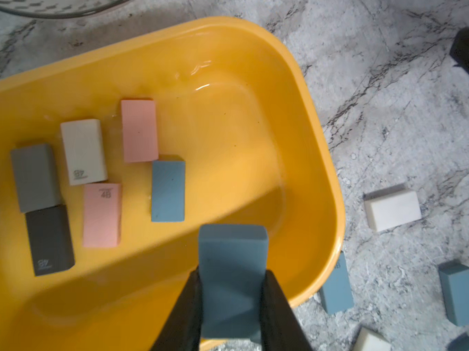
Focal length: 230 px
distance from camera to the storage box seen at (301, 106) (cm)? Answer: about 13.4 centimeters
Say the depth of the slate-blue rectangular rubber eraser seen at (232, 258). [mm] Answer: about 80 millimeters
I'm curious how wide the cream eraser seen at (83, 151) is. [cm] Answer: about 2.6 centimeters
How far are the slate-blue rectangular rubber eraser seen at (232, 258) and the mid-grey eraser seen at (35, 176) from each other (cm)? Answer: about 16.5 centimeters
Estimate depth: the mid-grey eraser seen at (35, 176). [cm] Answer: about 16.6 centimeters
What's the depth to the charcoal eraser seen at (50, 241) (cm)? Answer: about 16.6 centimeters
